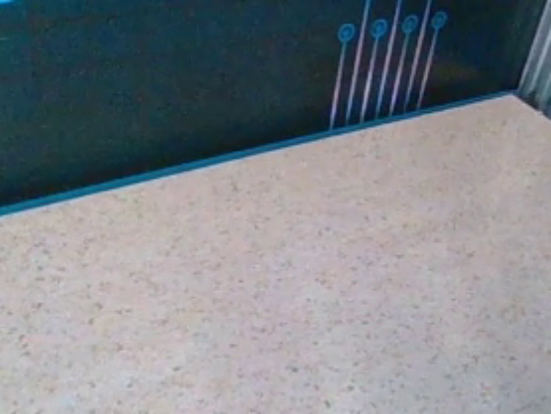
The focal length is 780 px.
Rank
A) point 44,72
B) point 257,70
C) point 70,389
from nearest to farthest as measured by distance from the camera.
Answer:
point 70,389 → point 44,72 → point 257,70

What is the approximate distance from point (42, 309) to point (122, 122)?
17.8cm

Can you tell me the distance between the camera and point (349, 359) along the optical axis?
0.488 meters

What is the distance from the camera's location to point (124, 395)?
447 mm

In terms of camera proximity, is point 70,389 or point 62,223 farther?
point 62,223

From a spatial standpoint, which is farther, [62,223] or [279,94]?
[279,94]

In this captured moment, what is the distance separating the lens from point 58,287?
1.685ft

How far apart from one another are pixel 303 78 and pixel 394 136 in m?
0.104

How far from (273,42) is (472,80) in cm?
26.6

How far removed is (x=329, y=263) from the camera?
564 mm

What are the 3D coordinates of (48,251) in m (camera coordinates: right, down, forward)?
(-0.154, 0.031, 0.541)

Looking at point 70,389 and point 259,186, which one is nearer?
point 70,389

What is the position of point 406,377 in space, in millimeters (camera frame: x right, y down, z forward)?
(83, 108, 480)

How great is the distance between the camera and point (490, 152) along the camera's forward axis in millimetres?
720

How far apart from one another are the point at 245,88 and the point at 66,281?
9.18 inches

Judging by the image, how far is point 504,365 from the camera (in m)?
0.496

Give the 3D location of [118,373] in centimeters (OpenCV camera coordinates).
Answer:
(-9.2, 9.9, 46.1)

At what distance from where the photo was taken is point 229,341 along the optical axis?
0.491 m

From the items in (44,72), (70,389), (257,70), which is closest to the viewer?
(70,389)

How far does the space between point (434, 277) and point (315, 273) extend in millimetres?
89

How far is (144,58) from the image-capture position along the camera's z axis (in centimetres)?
59.4

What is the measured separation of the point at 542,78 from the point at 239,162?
0.381 metres

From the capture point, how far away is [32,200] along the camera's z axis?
0.598 m
